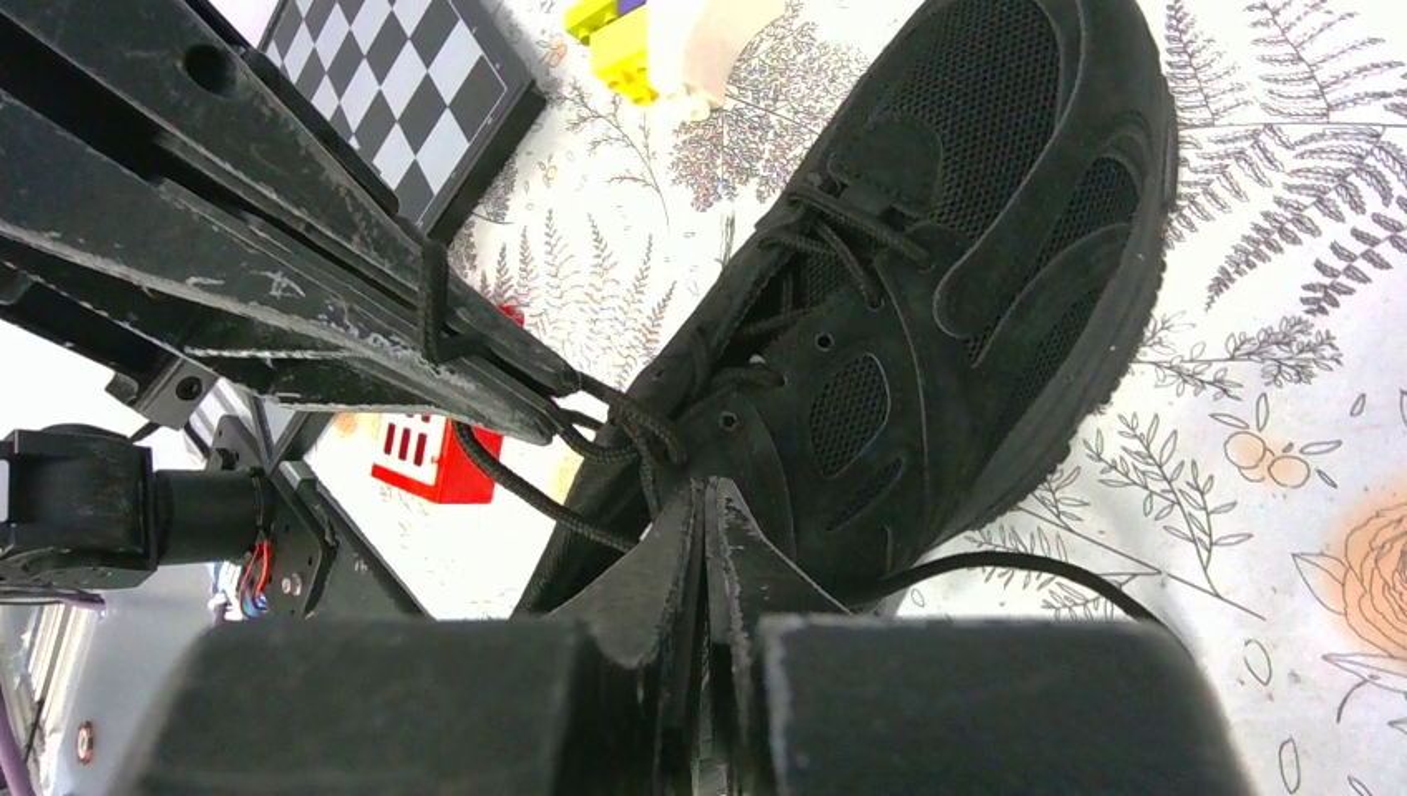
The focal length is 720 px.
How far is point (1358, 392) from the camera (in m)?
0.177
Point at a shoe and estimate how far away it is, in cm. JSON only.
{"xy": [896, 355], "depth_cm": 17.5}
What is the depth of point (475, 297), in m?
0.134
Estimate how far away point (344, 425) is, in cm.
46.1
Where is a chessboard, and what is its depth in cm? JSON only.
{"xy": [407, 70], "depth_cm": 42.1}
